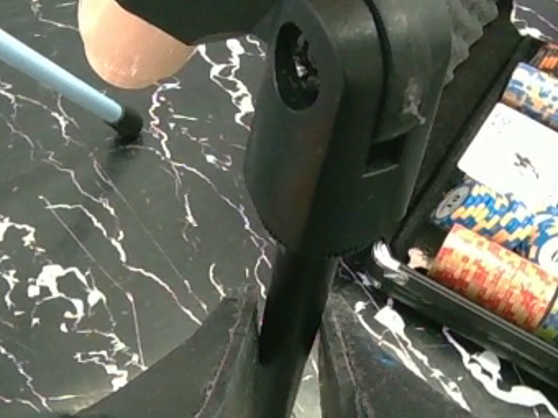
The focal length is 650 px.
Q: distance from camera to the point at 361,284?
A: 39.6 cm
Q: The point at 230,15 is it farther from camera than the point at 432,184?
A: no
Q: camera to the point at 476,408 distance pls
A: 7.8 cm
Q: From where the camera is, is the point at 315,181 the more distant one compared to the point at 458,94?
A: no
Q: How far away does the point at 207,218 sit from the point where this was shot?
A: 41.4 cm
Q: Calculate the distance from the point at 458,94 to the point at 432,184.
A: 9.7 cm
